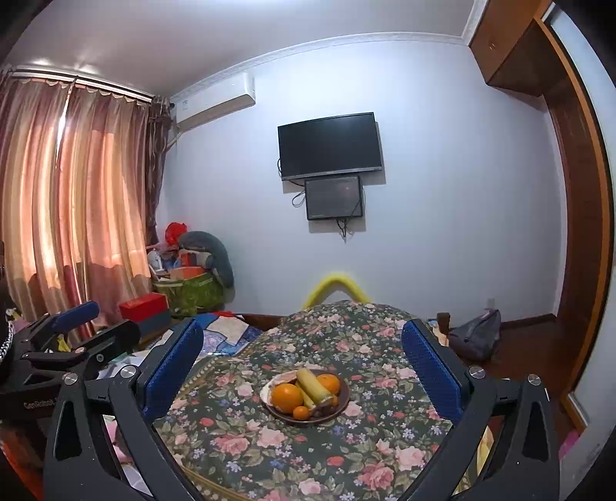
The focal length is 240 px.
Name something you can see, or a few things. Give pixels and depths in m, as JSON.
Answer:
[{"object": "small mandarin", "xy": [300, 412], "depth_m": 0.399}, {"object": "yellow banana", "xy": [314, 385], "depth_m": 0.446}]

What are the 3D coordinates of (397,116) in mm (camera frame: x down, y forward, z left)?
(-1018, 1427, -709)

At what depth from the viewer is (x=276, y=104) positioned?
167.8 centimetres

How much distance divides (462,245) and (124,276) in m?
2.620

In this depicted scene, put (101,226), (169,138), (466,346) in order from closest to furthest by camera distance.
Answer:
1. (466,346)
2. (101,226)
3. (169,138)

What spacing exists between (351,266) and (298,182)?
735 millimetres

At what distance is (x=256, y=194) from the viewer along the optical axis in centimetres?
186.0

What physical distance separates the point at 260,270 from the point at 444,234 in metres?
1.467

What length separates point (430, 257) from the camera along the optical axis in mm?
1539

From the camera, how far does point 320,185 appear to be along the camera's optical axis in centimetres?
161.7

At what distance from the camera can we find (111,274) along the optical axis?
4.906 feet

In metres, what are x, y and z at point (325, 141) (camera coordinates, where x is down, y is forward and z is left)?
(-0.807, 1.556, -0.171)

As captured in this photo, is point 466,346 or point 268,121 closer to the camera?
point 466,346

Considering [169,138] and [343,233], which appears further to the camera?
[169,138]

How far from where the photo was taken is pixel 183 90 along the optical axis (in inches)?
73.60

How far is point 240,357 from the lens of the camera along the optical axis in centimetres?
78.6

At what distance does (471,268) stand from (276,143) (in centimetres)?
178.9

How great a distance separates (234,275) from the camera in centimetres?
203.7
